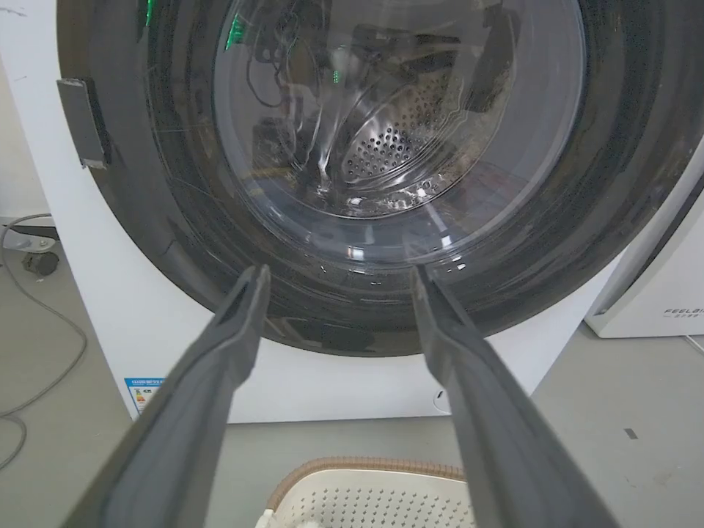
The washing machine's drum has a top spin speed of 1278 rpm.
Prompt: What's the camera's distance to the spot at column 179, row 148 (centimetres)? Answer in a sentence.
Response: It's about 28.2 cm away.

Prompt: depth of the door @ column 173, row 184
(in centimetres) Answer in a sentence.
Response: I'd say 28.8 cm.

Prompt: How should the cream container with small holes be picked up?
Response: Grip it gently by its rim and keep it level so nothing inside tips out.

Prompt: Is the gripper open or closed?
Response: It is open

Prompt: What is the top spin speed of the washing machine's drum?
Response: 1278 rpm

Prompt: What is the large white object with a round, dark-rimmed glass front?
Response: It is a front-loading washing machine.

